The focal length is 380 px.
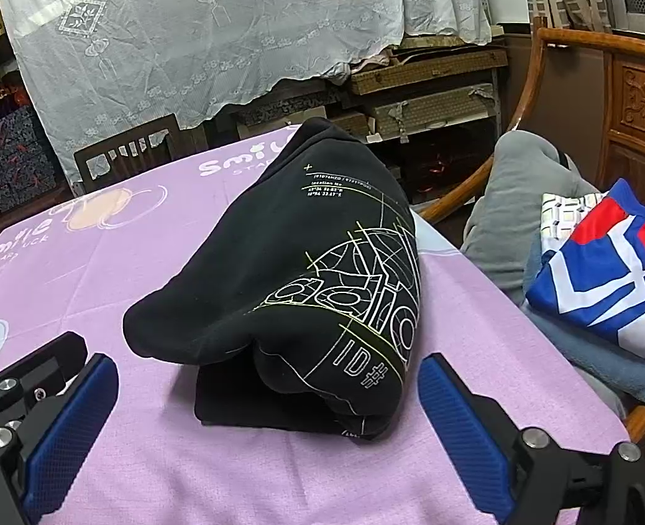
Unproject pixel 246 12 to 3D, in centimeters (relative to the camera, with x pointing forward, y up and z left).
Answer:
(108.4, 85.6, 23.1)

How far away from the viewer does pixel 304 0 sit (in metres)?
1.116

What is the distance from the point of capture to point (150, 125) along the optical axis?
1019mm

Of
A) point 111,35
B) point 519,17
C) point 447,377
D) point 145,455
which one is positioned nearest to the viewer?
point 447,377

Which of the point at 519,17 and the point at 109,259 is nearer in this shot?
the point at 109,259

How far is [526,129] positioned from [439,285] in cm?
55.6

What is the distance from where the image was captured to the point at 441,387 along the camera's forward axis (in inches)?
4.19

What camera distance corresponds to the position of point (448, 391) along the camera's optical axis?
0.102m

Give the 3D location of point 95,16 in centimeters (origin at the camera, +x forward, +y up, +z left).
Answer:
(90.4, 82.7, 72.1)

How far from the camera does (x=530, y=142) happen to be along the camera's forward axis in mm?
539

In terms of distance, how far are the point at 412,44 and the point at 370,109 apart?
1.016ft

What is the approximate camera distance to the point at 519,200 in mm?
497

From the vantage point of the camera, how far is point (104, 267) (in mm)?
466

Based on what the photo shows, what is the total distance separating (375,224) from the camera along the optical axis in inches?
11.01

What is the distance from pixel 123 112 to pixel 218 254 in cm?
111.9

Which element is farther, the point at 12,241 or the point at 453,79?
the point at 453,79

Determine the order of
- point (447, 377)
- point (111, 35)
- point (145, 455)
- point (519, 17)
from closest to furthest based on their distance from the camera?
point (447, 377), point (145, 455), point (111, 35), point (519, 17)

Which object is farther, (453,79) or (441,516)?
(453,79)

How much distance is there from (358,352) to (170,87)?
123.8 cm

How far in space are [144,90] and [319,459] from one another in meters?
1.274

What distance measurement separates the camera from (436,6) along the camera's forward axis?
118.2 centimetres

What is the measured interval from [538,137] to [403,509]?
0.608m

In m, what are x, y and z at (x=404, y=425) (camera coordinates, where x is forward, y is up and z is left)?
(0.227, -0.104, -0.055)
